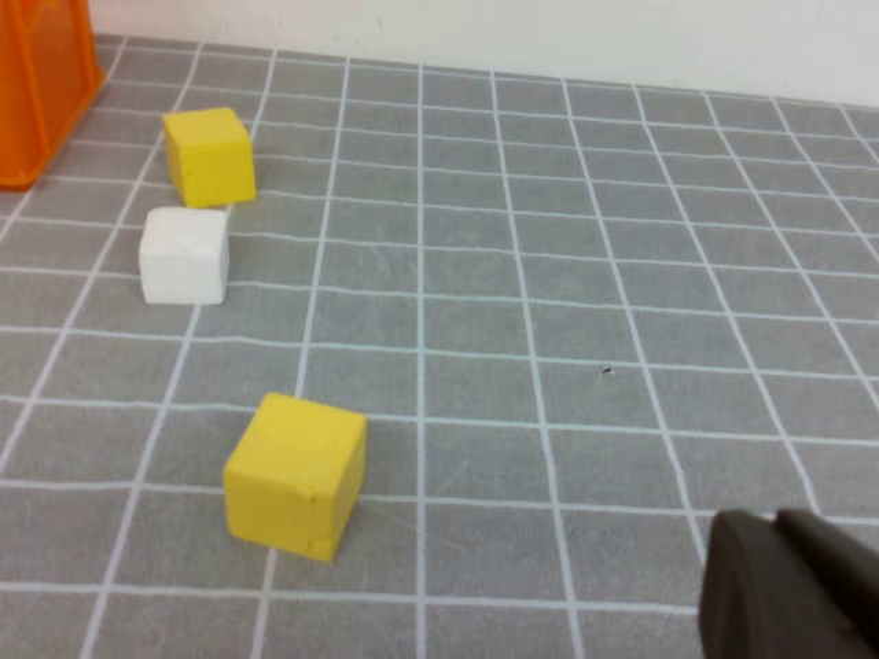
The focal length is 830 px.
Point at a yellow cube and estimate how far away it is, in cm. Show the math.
Location: (294, 467)
Endpoints: (273, 546), (313, 403)
Size in the image = √((313 - 273)² + (546 - 403)²) = 148 px
Actual size ≈ 4.7 cm
Depth = focal length · actual size / size in the image = 830 · 4.7 / 148 = 26.4 cm
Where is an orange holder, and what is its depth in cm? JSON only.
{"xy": [50, 74], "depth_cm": 40.9}
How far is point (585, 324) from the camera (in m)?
0.375
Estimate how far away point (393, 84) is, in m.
0.544
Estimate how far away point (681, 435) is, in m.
0.328
